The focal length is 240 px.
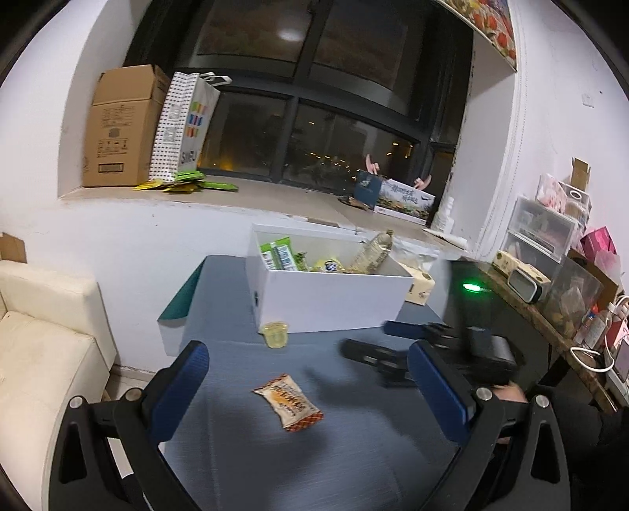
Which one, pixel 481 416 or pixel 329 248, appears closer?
pixel 481 416

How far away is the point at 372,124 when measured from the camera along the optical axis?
98.3 cm

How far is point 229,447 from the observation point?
196 millimetres

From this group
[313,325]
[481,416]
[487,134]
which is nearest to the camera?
[481,416]

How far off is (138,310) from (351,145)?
110.3 cm

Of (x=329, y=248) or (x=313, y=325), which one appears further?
(x=329, y=248)

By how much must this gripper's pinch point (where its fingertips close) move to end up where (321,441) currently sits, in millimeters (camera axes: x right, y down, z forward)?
(13, 160, 99)

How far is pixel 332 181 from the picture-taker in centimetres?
109.6

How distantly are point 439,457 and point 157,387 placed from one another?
339 mm

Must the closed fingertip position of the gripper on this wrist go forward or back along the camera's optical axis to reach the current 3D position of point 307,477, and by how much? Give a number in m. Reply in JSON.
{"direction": "forward", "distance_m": 0.054}

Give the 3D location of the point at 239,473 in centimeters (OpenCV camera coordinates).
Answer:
(-7.1, 20.2, 17.1)

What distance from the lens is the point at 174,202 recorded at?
1.614 feet

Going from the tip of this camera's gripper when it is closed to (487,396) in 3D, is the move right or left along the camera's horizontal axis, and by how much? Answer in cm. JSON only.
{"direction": "right", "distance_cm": 6.5}

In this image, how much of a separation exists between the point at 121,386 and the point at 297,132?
4.295 ft

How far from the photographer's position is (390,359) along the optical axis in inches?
7.45

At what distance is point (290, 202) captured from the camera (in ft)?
2.343

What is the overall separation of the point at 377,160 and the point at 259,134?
585 millimetres

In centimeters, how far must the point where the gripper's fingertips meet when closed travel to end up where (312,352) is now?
24.8

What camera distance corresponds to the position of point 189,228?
0.528 meters

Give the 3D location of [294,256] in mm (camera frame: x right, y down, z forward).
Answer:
(-28, -27, 434)

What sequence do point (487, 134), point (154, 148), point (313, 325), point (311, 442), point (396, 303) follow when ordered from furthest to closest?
point (487, 134), point (154, 148), point (396, 303), point (313, 325), point (311, 442)

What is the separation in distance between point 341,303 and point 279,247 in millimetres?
157

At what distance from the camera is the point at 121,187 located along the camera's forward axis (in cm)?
52.7

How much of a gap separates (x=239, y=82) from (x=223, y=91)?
82mm

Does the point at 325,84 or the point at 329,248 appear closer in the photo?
the point at 329,248

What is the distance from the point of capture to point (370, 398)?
30.1 centimetres

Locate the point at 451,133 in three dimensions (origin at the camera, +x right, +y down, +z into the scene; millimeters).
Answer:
(710, -701, 921)
